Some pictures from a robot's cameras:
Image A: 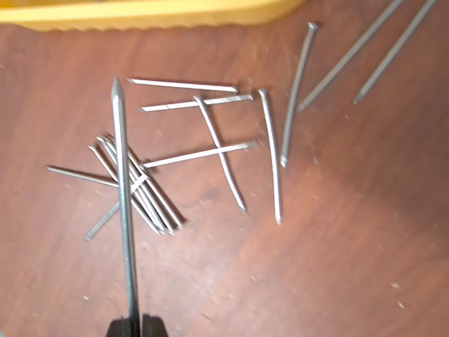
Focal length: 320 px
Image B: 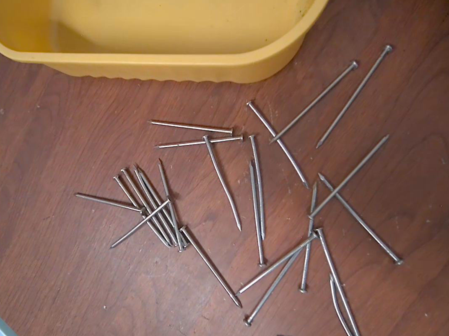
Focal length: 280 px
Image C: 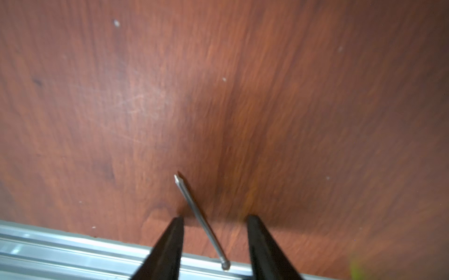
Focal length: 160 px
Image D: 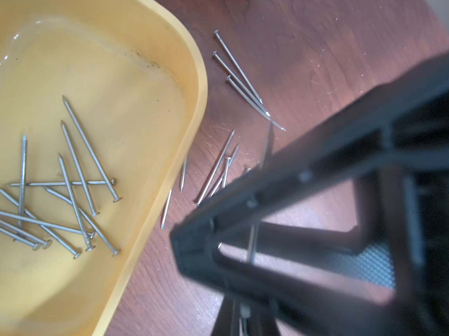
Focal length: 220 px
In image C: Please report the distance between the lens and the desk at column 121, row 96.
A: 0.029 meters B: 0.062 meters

B

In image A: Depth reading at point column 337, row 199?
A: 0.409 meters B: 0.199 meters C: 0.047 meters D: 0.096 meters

B

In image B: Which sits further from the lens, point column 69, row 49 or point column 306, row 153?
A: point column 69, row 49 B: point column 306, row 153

A

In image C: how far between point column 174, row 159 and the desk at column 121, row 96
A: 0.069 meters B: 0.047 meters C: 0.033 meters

C

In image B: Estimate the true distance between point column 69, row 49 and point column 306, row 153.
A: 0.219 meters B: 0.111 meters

A

